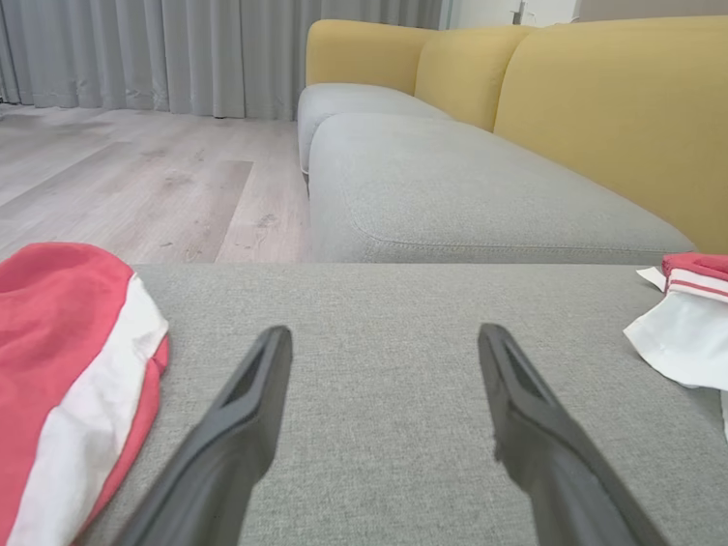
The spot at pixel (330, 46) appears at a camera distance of 259.7 centimeters.
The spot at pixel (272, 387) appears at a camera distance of 8.7 centimeters.
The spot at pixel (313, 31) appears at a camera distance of 264.2 centimeters.
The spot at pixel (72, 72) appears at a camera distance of 322.5 centimeters.
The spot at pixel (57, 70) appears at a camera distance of 319.8 centimeters.
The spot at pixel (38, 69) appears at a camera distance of 317.8 centimeters.
